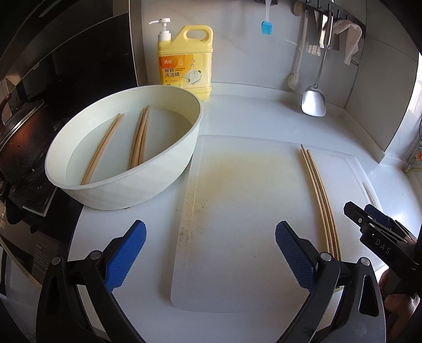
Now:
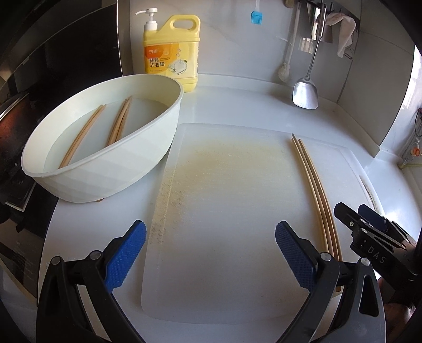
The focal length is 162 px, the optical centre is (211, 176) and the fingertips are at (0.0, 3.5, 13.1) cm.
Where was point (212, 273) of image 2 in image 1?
[231, 270]
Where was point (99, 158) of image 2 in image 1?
[133, 174]
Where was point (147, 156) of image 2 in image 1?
[173, 169]
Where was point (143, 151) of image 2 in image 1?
[170, 166]
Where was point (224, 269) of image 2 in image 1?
[240, 266]
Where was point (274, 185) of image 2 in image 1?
[284, 193]
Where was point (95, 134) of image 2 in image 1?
[116, 144]
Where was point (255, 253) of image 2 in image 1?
[266, 252]
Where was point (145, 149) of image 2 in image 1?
[173, 164]
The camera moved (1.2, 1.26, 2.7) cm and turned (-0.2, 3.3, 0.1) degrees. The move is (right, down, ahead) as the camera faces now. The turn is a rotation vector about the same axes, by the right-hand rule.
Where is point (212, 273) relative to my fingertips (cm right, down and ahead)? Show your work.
Same point in image 1: (231, 270)
Lens distortion: too large to triangulate
Depth ≈ 12.1 cm
Right of the camera ≈ 0.1 cm
Down from the camera ≈ 8.3 cm
Offset = (right, down, depth) − fingertips = (0.1, 8.3, 12.1) − (0.0, 3.5, 13.1) = (0.1, 4.8, -1.0) cm
Between the fingers? no
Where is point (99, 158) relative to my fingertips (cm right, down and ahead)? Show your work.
Same point in image 1: (133, 174)
Lens distortion: too large to triangulate
Depth ≈ 11.3 cm
Right of the camera ≈ -9.5 cm
Down from the camera ≈ -1.6 cm
Offset = (right, down, depth) − fingertips = (-9.5, -1.6, 11.3) − (0.0, 3.5, 13.1) = (-9.5, -5.1, -1.8) cm
Between the fingers? no
